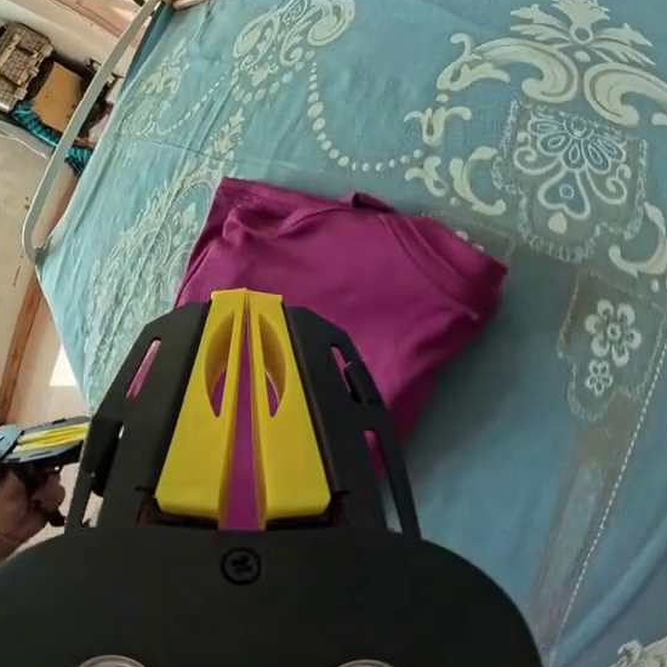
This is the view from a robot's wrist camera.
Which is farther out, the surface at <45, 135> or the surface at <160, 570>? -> the surface at <45, 135>
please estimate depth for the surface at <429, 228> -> 27.4 cm
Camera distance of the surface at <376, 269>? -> 30.3 cm
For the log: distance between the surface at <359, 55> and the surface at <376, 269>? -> 35.5 cm
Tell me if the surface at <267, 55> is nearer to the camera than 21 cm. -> no
